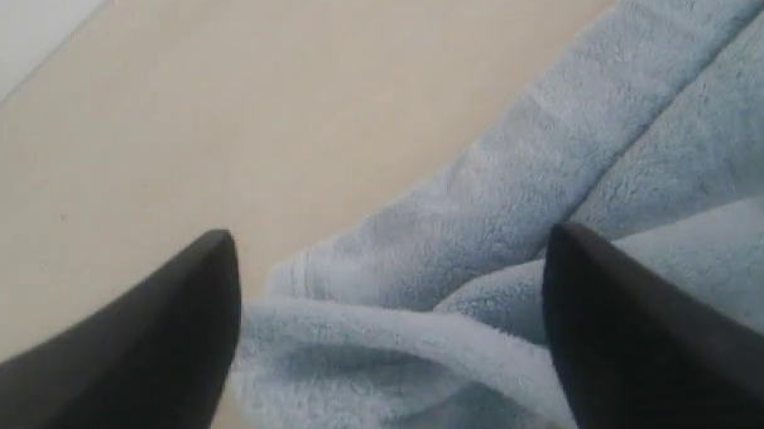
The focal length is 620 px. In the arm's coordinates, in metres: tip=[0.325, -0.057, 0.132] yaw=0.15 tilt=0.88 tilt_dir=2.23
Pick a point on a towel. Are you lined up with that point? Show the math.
Towel: at (683, 159)
Going straight down, the gripper lands at: (592, 345)
Offset right in the picture ≈ 0.044 m
Offset up in the picture ≈ 0.064 m
Picture right, in the arm's axes = (cos(yaw), sin(yaw)) = (cos(0.15), sin(0.15)) = (0.989, 0.149)
Picture up, in the arm's axes = (-sin(yaw), cos(yaw)) = (-0.149, 0.989)
Move = offset right * picture right + offset up * picture up = 0.044 * (0.989, 0.149) + 0.064 * (-0.149, 0.989) = (0.034, 0.070) m
New position = tip + move = (0.325, -0.057) + (0.034, 0.070) = (0.359, 0.013) m
Length of the move = sqrt(0.034^2 + 0.070^2) = 0.078 m
Lined up (within 0.02 m)? 0.078 >= 0.02, so no
